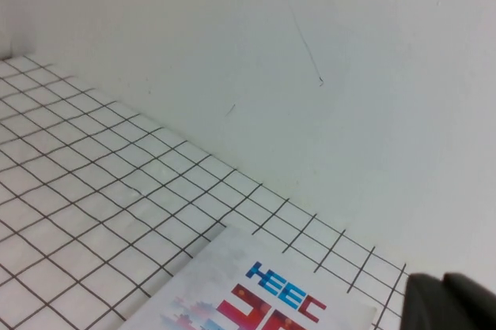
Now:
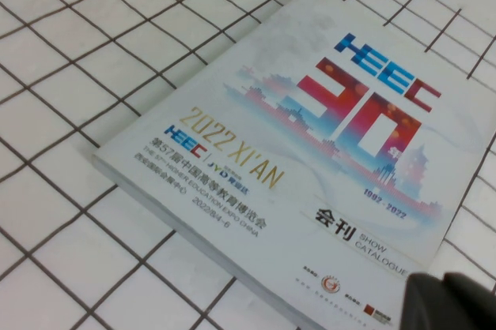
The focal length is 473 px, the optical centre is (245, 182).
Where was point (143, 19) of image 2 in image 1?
[102, 262]
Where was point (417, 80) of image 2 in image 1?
[308, 296]
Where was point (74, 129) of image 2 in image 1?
out of view
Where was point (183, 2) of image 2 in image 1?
[133, 245]
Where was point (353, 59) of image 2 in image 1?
[259, 283]
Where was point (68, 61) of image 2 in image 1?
[44, 303]
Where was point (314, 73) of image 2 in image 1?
[230, 298]
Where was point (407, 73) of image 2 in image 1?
[300, 290]
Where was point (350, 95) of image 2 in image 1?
[257, 313]
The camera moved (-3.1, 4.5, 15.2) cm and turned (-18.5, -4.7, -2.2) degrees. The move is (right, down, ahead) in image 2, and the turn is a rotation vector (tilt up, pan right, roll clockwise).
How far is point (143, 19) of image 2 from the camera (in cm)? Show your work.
In image 1: (102, 262)
Lens distortion: small
Corrected for the turn = (102, 262) rotated by (18.5, 4.7, 2.2) degrees = (144, 103)
Shift in y = 103 - 19 = 84 px
Pixels from centre = 103 - 182 = -79 px
Depth = (focal length * move down - pixels from centre * move ahead) / shift = (473 * 4.5 - (-79) * 15.2) / 84 = (2128.5 - (-1200.8)) / 84 = 3329.3 / 84 = 39.6 cm
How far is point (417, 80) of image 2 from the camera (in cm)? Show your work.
In image 1: (308, 296)
Lens distortion: small
Corrected for the turn = (308, 296) rotated by (18.5, 4.7, 2.2) degrees = (345, 145)
Shift in x = 345 - 417 = -72 px
Pixels from centre = 345 - 245 = 100 px
Depth = (focal length * move right - pixels from centre * move ahead) / shift = (473 * (-3.1) - 100 * 15.2) / (-72) = (-1466.3 - 1520) / (-72) = -2986.3 / (-72) = 41.5 cm
